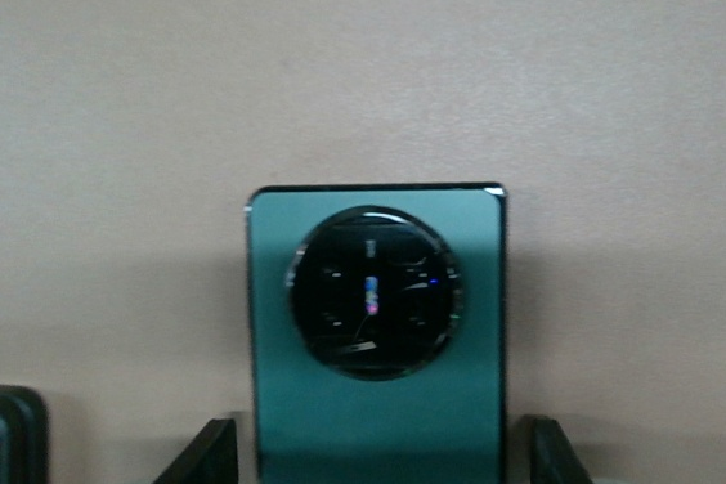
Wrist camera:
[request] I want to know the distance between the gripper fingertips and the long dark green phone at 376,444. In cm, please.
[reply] 2.9 centimeters.
